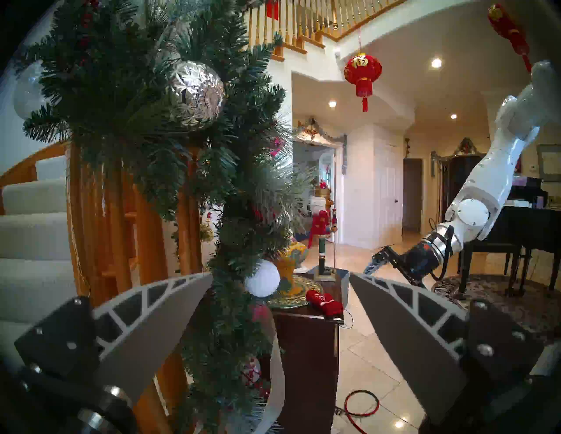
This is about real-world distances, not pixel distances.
The distance separating the spot at pixel (x=356, y=76) and the spot at pixel (x=191, y=211) is roughly 2.4 m.
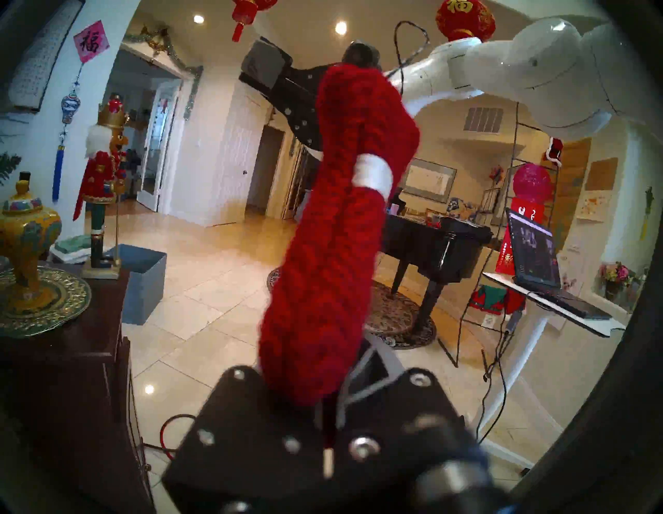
The distance separating the spot at pixel (x=121, y=118) and the spot at pixel (x=181, y=342) is roughly 1.2 m.
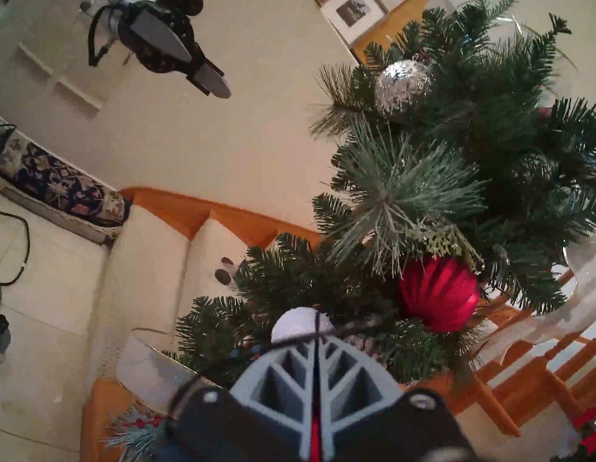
The distance separating the spot at pixel (x=116, y=3) and the spot at pixel (x=360, y=314) is roughly 0.5 m.
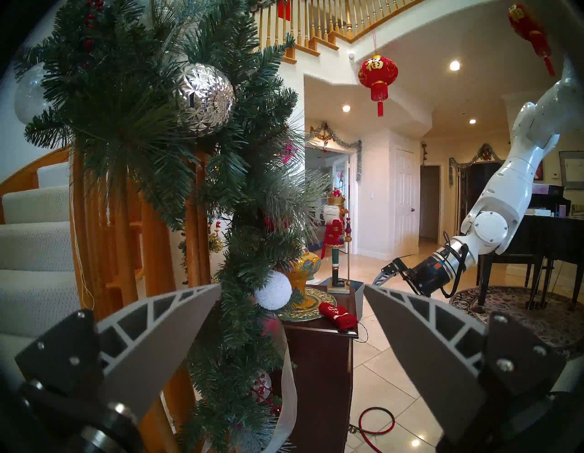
The distance separating the spot at pixel (x=324, y=11) and the spot at pixel (x=304, y=304) is roughly 3.2 m.
